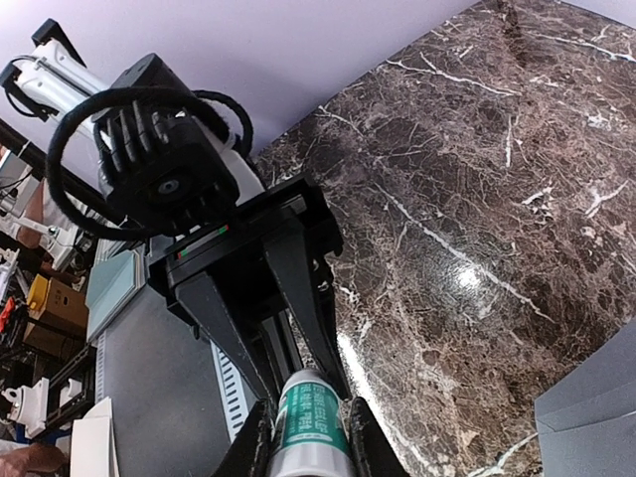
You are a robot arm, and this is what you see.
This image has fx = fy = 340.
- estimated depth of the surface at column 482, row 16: 19.8 in
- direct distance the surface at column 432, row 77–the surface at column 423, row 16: 8.1 in
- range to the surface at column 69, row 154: 22.1 in
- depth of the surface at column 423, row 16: 22.2 in
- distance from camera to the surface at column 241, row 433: 2.8 in
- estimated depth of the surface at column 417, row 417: 10.6 in
